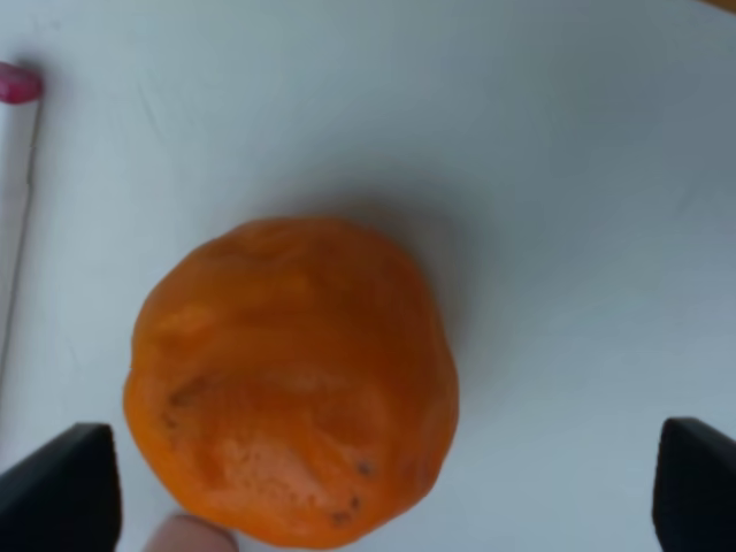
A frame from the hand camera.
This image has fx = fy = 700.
Q1. How far would I have to move to get from point (276, 208) to point (242, 163) in a straight line, in cm? Answer in JSON.
A1. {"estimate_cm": 1.4}

Q2. From the camera, how far is point (397, 473), in cm? Answer in JSON.
A2. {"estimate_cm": 13.9}

Q3. Say the depth of point (242, 163). Answer in cm. Answer in JSON.
A3. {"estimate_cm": 17.5}

Q4. Quick one: depth of point (276, 208), in cm? Answer in JSON.
A4. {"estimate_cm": 17.8}

Q5. Would you say point (85, 467) lies more than 20 centimeters from where the camera is? Answer in JSON.
A5. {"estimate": false}

Q6. Is distance camera to point (368, 409) smaller than 8 centimeters? Answer in JSON.
A6. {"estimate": false}

